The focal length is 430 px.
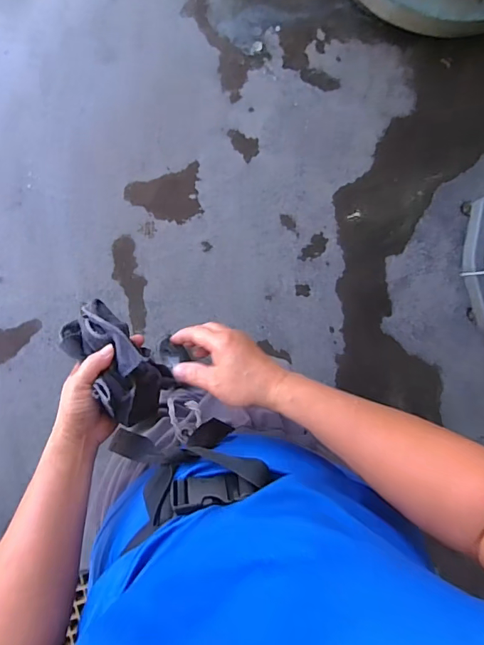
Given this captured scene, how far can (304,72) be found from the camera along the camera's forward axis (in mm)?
1485

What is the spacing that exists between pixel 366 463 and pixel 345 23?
1.63 meters

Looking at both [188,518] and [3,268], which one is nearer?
[188,518]

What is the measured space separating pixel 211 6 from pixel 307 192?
30.17 inches

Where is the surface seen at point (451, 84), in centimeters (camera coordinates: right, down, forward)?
(72.7, -85.4, 154.1)

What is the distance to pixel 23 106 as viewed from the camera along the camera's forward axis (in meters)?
1.35

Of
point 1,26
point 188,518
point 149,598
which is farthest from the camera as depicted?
point 1,26

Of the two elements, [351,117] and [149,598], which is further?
[351,117]

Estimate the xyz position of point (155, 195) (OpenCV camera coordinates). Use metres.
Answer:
(-0.300, -0.444, 1.409)

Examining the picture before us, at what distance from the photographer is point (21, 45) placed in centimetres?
135.1

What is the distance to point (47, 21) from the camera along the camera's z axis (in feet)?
4.40

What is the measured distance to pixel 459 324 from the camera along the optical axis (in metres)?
1.55

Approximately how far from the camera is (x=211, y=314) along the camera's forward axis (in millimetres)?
1430

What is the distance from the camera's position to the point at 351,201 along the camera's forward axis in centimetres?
151.3

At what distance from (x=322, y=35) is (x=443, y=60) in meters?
0.43

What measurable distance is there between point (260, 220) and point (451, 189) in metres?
0.69

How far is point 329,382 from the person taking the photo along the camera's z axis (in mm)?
1526

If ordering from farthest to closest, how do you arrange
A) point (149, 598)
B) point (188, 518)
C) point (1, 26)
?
point (1, 26), point (188, 518), point (149, 598)

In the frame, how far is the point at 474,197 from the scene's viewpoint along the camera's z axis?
158.2 centimetres

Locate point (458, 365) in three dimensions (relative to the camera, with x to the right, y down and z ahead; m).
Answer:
(0.699, 0.121, 1.559)

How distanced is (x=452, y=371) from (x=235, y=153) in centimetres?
103.0

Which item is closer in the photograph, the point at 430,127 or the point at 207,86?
the point at 207,86

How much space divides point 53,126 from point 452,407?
165.0 cm
